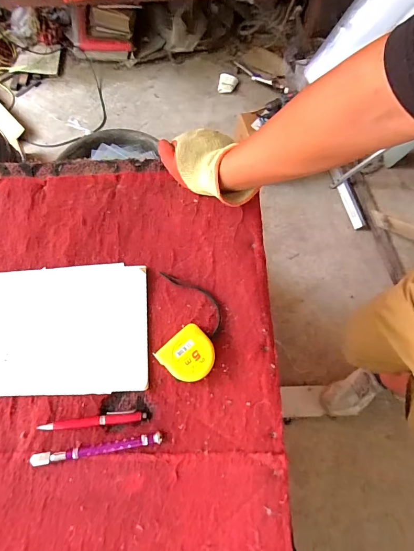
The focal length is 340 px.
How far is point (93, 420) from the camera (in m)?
0.446
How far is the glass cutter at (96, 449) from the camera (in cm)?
43.7
